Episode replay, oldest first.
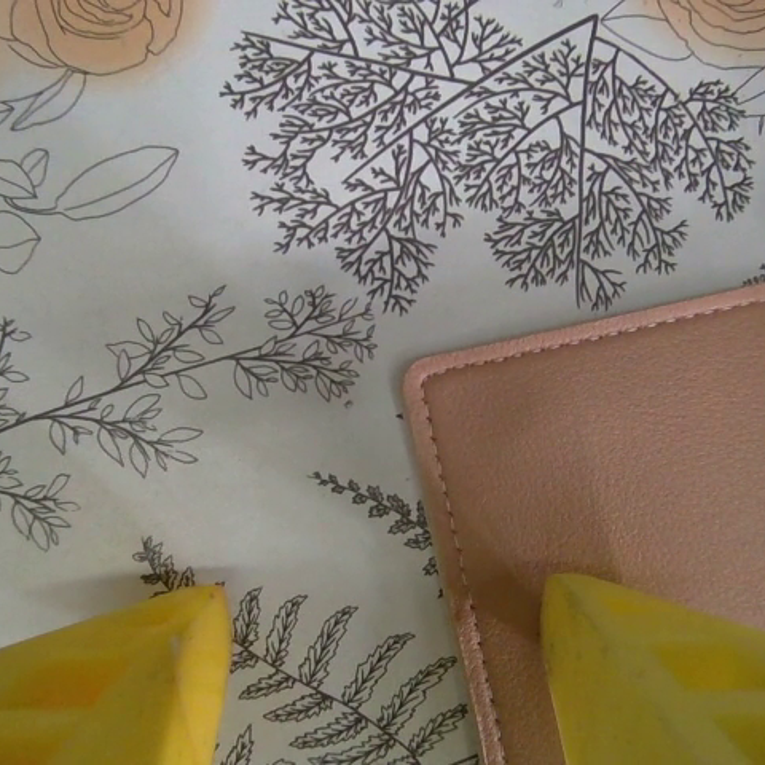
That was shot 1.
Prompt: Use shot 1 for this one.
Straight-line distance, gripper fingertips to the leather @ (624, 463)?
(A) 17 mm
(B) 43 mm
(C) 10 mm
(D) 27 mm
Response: (B)

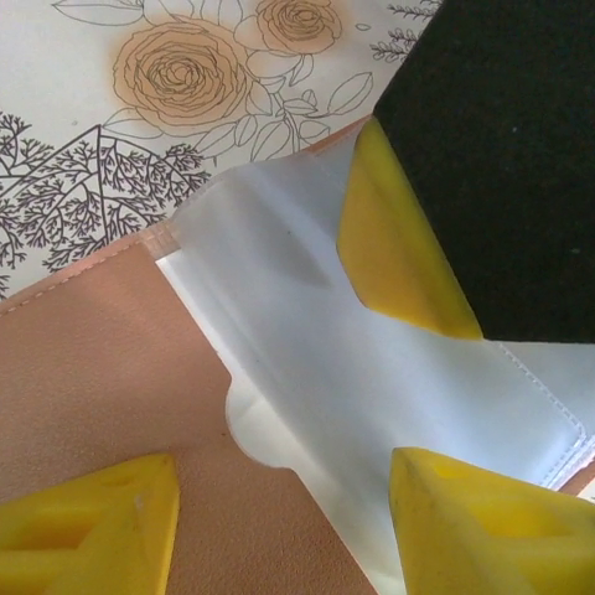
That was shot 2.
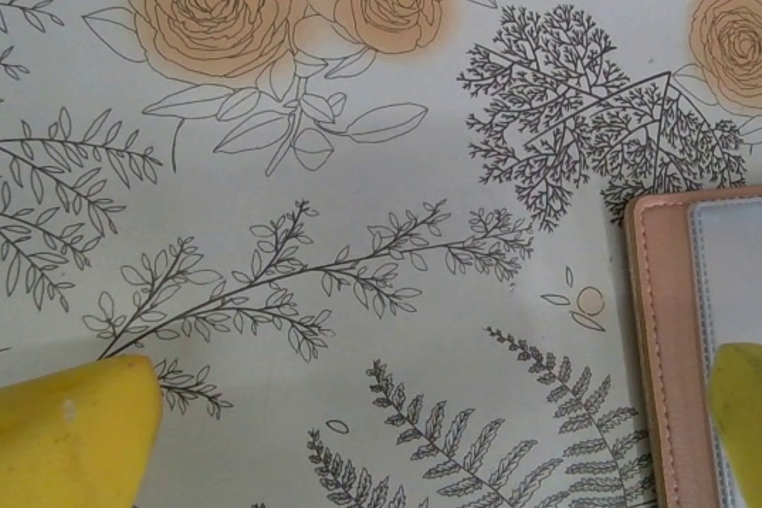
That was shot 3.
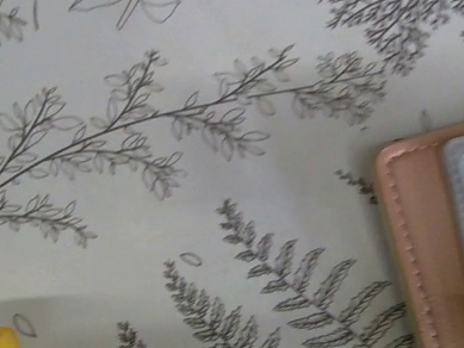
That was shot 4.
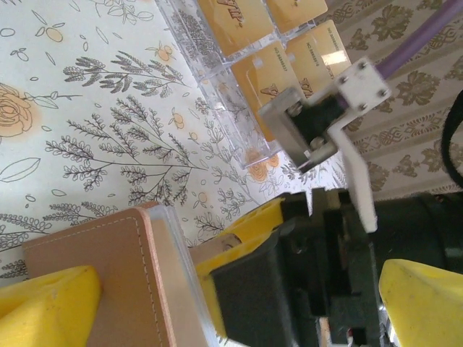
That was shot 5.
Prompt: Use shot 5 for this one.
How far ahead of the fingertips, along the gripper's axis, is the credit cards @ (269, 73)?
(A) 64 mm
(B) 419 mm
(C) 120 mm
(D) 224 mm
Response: (D)

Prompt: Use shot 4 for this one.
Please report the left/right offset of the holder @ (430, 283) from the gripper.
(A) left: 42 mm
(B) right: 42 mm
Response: (B)

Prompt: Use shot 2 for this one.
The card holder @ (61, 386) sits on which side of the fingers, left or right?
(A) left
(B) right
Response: (A)

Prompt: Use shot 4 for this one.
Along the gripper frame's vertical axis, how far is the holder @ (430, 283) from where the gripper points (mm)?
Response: up: 2 mm

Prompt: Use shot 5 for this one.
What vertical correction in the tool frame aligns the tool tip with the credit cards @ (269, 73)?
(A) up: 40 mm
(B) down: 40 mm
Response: (A)

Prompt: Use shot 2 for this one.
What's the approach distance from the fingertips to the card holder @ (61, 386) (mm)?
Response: 11 mm

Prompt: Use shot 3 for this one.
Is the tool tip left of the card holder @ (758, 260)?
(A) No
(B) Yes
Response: (B)

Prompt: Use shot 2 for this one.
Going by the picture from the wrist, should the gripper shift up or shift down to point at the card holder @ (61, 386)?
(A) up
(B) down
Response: (A)

